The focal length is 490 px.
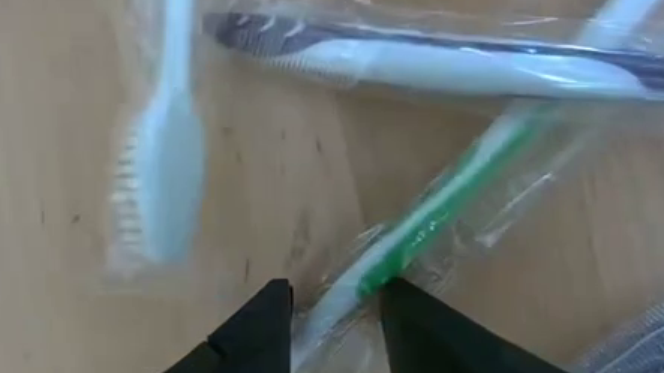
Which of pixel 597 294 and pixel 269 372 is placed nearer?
pixel 269 372

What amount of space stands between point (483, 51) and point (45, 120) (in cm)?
9.0

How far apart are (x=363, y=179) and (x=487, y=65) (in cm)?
3.0

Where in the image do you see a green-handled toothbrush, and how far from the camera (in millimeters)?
(444,213), 93 millimeters

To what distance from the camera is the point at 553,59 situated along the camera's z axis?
3.62 inches

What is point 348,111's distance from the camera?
9.4 cm

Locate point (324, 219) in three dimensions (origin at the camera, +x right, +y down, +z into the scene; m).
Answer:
(-0.002, 0.007, 0.095)

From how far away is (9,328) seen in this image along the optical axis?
0.101 metres

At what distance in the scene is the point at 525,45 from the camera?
0.093 metres

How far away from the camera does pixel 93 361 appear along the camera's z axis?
3.94 inches

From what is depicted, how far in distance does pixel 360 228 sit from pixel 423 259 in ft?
0.044

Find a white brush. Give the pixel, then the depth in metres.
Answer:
(155, 162), 0.096 metres

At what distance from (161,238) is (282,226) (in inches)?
0.99

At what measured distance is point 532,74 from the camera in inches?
3.58

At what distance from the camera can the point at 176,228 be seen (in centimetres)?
9.6

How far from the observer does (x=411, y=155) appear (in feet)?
0.310

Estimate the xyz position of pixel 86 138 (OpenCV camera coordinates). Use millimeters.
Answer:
(-51, -10, 97)

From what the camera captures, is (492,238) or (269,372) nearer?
(269,372)
